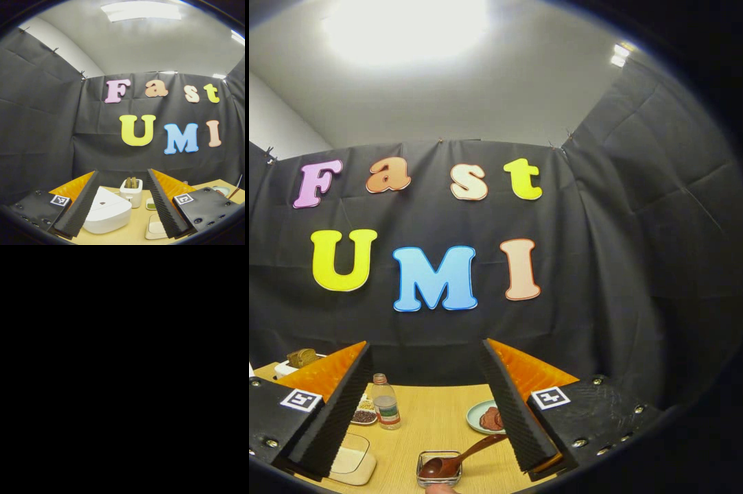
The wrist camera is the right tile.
depth of the small bottle at (385, 403)

I'd estimate 33.4 cm.

Checking: how far is the surface at (509, 256) from my camera right now?

Approximately 96.2 cm.

Can you measure the small bottle at (385, 403) to the surface at (333, 111)?

The distance is about 305.2 cm.

Estimate the distance between the camera and the surface at (493, 294).

I'd say 89.8 cm.

I'd like to know which is nearer the camera: the surface at (333, 111) or the surface at (359, 156).

Pretty sure it's the surface at (359, 156).

